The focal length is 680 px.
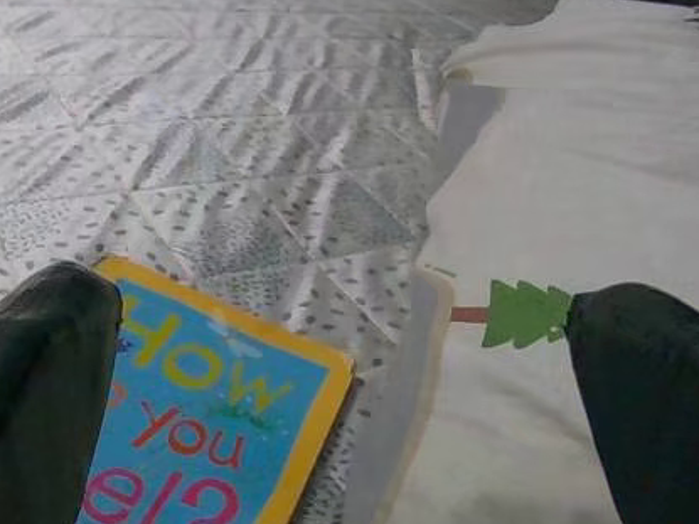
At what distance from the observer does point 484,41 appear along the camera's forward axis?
62.9 cm

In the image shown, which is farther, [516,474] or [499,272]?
[499,272]

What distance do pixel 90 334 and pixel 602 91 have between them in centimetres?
39.5

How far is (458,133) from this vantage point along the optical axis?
495 millimetres

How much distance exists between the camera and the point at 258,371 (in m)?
0.364

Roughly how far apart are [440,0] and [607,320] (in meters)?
1.120

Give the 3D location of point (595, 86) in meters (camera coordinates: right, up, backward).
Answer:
(0.147, 0.105, -0.425)

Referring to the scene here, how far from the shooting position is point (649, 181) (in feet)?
1.071

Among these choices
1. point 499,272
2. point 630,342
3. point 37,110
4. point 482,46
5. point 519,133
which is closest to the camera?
point 630,342

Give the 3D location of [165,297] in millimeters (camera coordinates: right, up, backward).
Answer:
(-106, -21, -388)

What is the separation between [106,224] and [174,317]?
10.1 cm

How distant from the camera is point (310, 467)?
12.68 inches

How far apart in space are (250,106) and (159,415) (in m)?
0.382

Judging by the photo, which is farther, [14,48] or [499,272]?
[14,48]

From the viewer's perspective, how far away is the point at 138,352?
0.349m

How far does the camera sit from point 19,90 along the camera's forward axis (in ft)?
1.826

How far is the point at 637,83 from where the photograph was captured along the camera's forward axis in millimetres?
413

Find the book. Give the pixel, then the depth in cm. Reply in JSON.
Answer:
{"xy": [196, 457], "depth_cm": 30.9}
